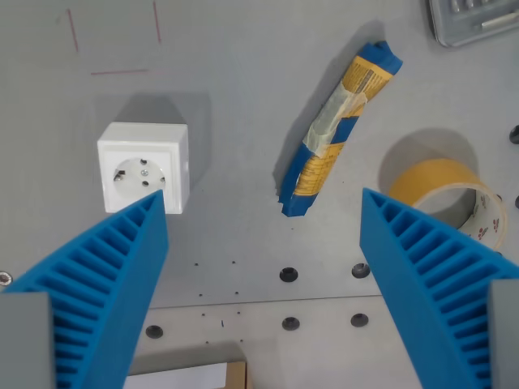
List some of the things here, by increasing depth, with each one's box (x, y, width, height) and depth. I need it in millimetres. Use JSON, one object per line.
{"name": "blue and yellow package", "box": [279, 41, 123, 175], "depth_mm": 362}
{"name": "clear plastic case", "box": [429, 0, 90, 47], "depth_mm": 368}
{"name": "white power socket", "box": [97, 122, 93, 92], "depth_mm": 390}
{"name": "yellow tape roll", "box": [388, 159, 120, 90], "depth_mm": 425}

